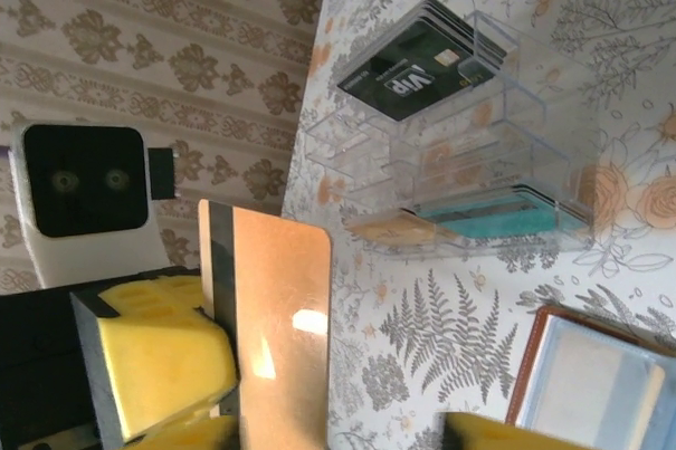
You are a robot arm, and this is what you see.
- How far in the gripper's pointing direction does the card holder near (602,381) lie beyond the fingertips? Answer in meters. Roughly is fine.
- 0.10 m
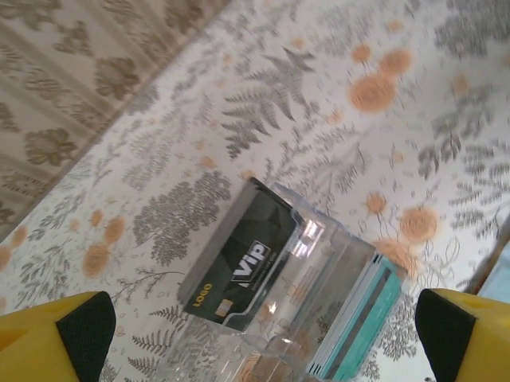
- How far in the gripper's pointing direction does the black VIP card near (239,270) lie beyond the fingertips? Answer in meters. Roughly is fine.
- 0.08 m
